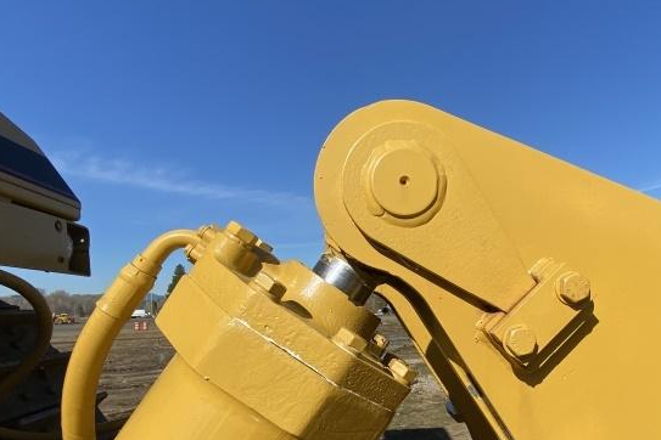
[request] the large pivot pin cap how wide
[1] 15 centimeters [2] 3 centimeters [3] 5 centimeters [4] 9 centimeters
[reply] 4
[request] Please tell me the depth of the hydraulic tube seen at (100, 348) as seen from the camera.
[1] 89 centimeters [2] 56 centimeters
[reply] 1
[request] What's the real length of the bolt bracket plate, longest dimension?
[1] 11 centimeters [2] 5 centimeters
[reply] 1
[request] How far off is the bolt bracket plate from whoever took this picture?
[1] 52 centimeters [2] 76 centimeters
[reply] 2
[request] How far away does the large pivot pin cap sit from the point where this was shot?
[1] 194 centimeters [2] 311 centimeters [3] 76 centimeters [4] 121 centimeters
[reply] 3
